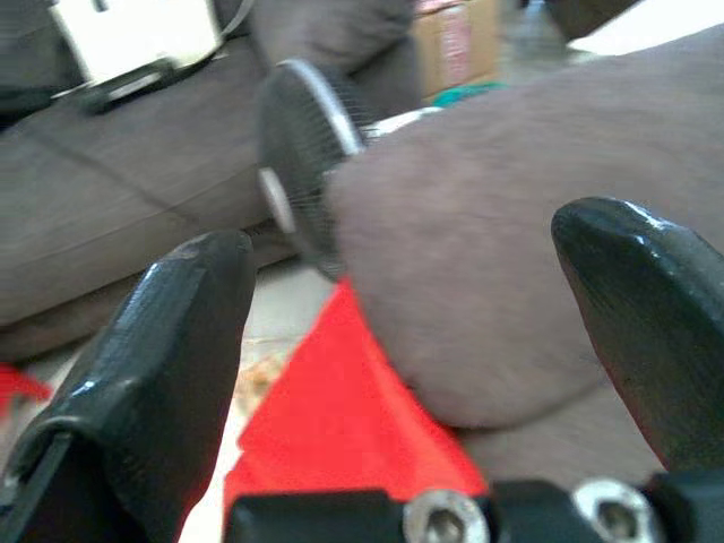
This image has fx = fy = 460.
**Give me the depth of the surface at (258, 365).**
About 94.0 centimetres from the camera.

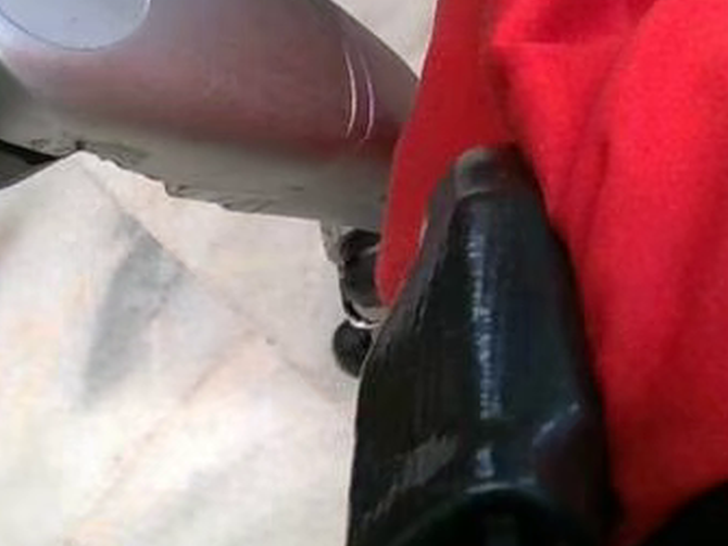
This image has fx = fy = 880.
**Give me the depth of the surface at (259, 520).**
About 83.9 centimetres from the camera.

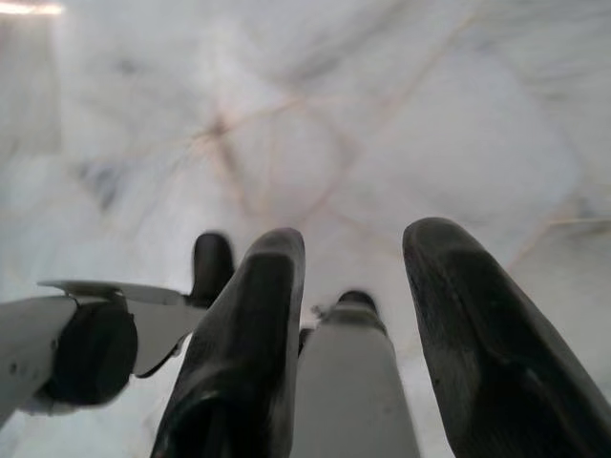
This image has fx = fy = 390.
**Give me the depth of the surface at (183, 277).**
About 70.9 centimetres from the camera.

